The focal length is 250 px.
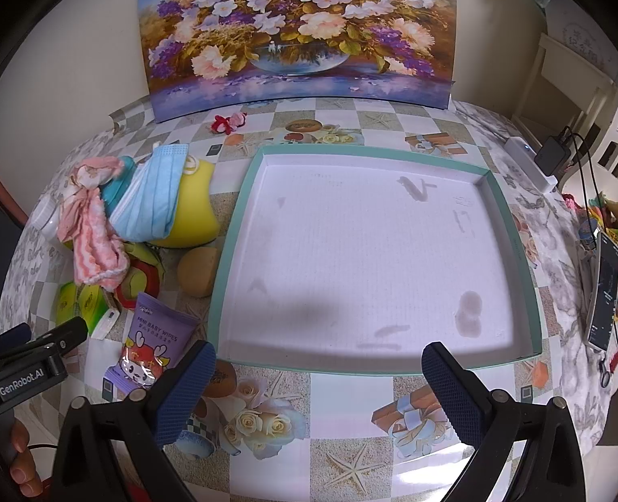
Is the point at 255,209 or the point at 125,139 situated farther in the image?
the point at 125,139

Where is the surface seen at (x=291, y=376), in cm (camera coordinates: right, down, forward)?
(-1.5, 9.9, 17.8)

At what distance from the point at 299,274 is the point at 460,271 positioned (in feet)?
0.515

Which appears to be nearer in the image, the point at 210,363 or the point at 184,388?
the point at 184,388

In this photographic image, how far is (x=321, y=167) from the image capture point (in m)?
0.284

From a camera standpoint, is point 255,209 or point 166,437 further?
point 255,209

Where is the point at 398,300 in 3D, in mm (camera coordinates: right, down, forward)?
(78, 42, 202)

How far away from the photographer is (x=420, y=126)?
0.332m

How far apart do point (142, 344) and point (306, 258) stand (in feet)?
0.547

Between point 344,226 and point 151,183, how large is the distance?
185 mm

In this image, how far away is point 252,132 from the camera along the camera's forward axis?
338mm

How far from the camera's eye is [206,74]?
34.8 centimetres

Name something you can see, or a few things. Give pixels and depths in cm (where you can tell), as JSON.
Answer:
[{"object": "teal-rimmed white tray", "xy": [240, 244], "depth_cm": 23.2}, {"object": "phone", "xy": [603, 295]}, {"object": "yellow sponge", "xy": [195, 203], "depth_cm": 21.3}, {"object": "flower painting", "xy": [296, 45]}]

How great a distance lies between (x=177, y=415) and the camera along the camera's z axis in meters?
0.062

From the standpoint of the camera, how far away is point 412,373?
164 mm

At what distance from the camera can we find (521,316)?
17.5 centimetres

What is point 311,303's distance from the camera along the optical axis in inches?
8.09
